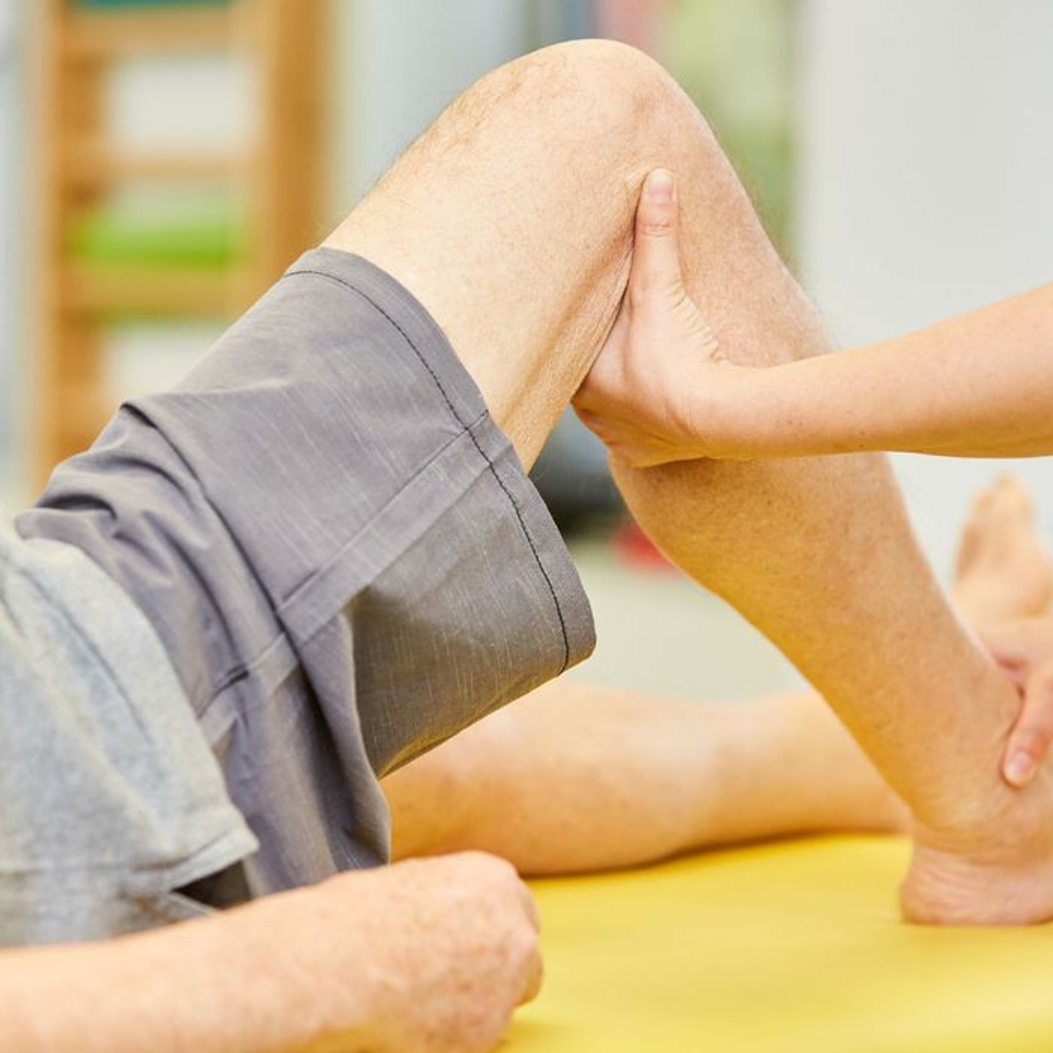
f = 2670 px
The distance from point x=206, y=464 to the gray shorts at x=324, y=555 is 0.1 metres.
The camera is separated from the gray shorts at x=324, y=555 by 1.7 metres.
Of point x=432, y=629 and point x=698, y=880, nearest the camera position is point x=432, y=629.
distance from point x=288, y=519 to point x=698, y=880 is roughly 0.7 metres
